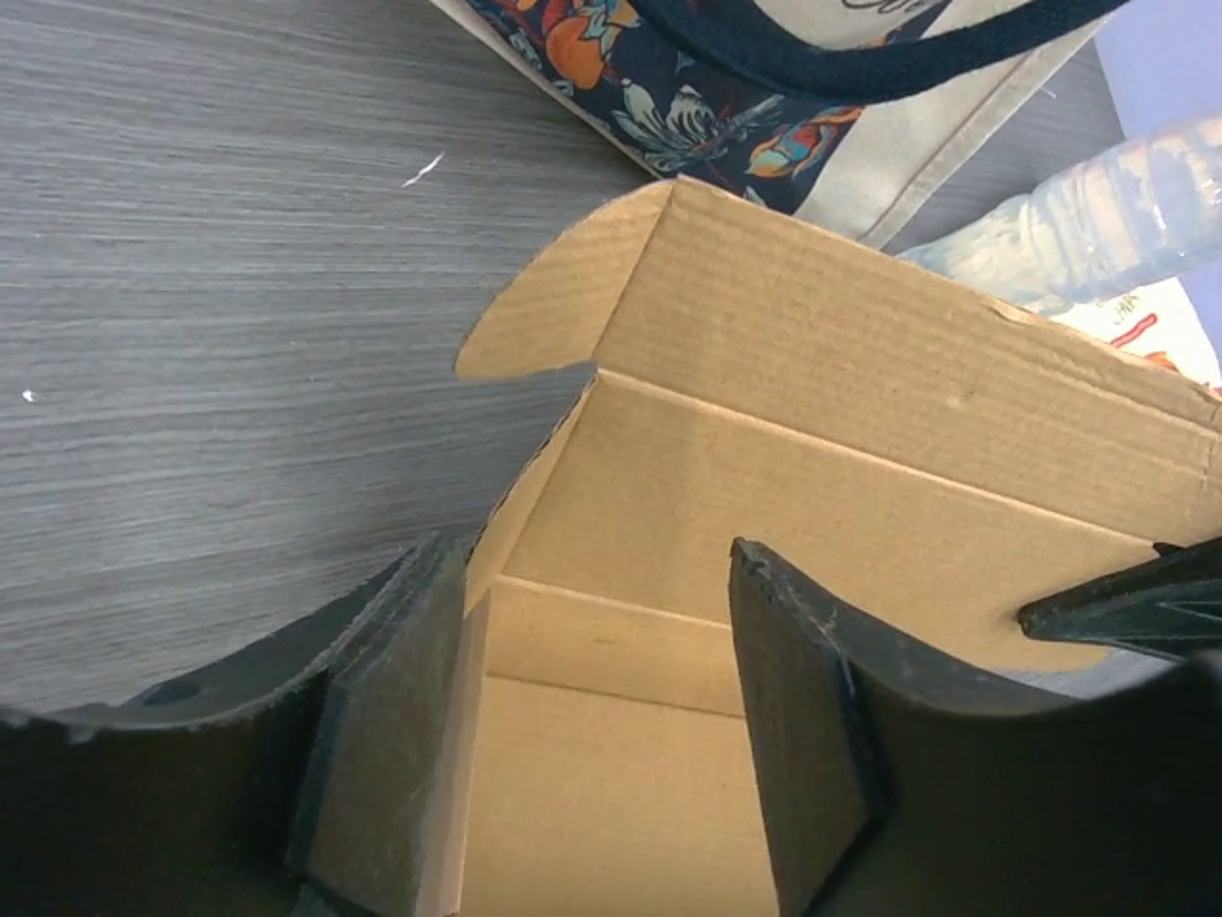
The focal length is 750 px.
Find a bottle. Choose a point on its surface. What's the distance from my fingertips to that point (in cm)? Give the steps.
Where the fingertips would meet: pixel (595, 554), depth ≈ 14.9 cm
Bottle: pixel (1117, 224), depth ≈ 32.1 cm
Forward = object depth − fingertip depth = 32.1 − 14.9 = 17.2 cm
Right of the fingertips ≈ 22.2 cm
Down from the fingertips ≈ -12.1 cm
Total distance = √(forward² + right² + down²) = √(17.2² + 22.2² + (-12.1)²) = 30.6 cm
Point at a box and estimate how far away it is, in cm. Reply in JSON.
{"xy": [951, 457], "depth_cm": 18.9}
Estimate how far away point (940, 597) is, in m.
0.23
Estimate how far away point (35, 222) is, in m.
0.23
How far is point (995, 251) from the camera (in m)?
0.36
